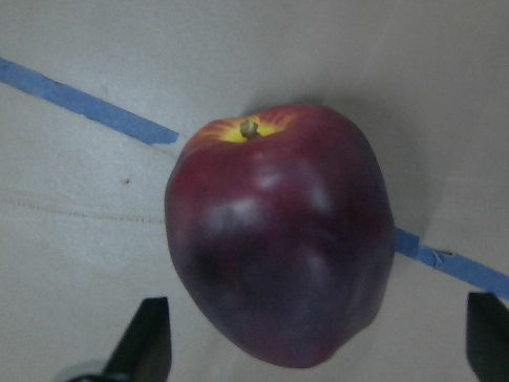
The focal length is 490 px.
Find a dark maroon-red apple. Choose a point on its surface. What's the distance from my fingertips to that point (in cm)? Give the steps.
Where the fingertips would meet: pixel (315, 307), depth: about 16.0 cm
Dark maroon-red apple: pixel (283, 231), depth: about 14.1 cm
Ahead = object depth - fingertip depth = 14.1 - 16.0 = -1.9 cm
Right of the fingertips: about -1.1 cm
Down from the fingertips: about -2.9 cm
Distance = sqrt(ahead^2 + right^2 + down^2) = sqrt((-1.9)^2 + (-1.1)^2 + (-2.9)^2) = 3.6 cm
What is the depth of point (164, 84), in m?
0.201
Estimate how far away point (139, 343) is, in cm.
11.9
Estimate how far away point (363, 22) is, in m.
0.188
